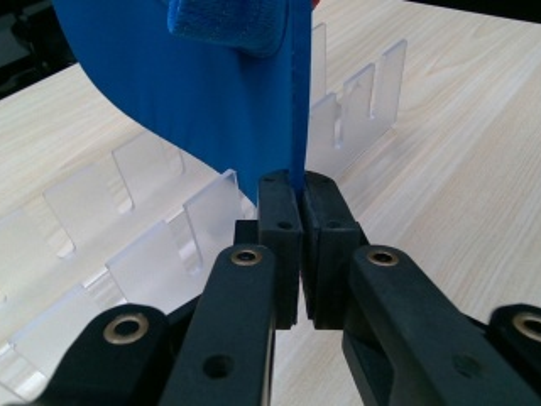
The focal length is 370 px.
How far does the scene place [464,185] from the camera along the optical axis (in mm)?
238

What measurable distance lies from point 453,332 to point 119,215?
0.20 meters

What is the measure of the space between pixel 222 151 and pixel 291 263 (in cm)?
10.8

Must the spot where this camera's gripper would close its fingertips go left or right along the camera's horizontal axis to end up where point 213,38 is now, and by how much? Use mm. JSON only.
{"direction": "left", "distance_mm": 27}

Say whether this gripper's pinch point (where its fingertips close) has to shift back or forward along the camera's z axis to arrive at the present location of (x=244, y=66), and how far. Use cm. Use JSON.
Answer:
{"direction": "forward", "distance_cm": 2.3}

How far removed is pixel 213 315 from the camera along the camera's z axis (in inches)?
2.35

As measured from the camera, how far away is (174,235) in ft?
0.53

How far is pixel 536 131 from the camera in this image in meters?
0.26

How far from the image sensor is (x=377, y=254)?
0.258 feet

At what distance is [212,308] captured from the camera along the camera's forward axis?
62mm

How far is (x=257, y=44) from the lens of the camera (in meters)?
0.11

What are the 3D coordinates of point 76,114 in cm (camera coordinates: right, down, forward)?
(-18.2, -8.4, 34.3)

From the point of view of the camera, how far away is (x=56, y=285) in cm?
21.1

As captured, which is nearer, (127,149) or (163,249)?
(163,249)

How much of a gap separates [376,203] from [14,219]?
200 mm

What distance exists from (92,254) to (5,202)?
11.0 cm

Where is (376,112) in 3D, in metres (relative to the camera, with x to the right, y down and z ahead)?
(0.071, -0.061, 0.247)

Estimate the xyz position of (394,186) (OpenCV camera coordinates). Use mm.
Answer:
(82, -11, 242)

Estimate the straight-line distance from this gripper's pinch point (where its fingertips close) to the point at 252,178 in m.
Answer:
0.06

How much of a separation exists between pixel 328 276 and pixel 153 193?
0.17m

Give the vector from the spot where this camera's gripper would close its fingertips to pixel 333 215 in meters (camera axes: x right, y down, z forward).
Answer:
(0.006, 0.001, -0.023)

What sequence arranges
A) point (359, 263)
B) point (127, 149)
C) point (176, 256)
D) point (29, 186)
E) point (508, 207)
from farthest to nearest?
point (29, 186), point (508, 207), point (127, 149), point (176, 256), point (359, 263)

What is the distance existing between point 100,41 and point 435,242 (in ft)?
0.68

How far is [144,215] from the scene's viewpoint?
0.23m

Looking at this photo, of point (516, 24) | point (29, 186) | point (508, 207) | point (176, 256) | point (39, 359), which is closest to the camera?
point (39, 359)

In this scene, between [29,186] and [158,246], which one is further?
[29,186]
